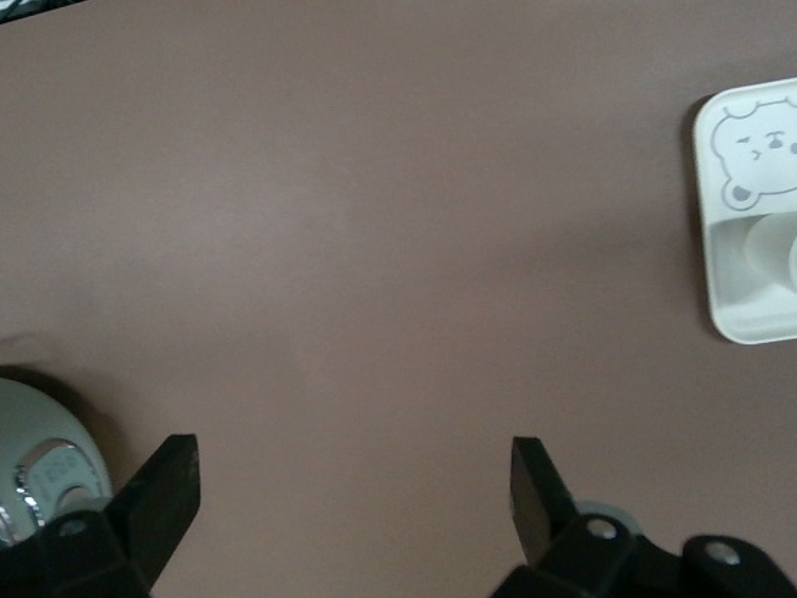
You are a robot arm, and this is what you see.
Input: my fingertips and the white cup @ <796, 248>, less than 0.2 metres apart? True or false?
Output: false
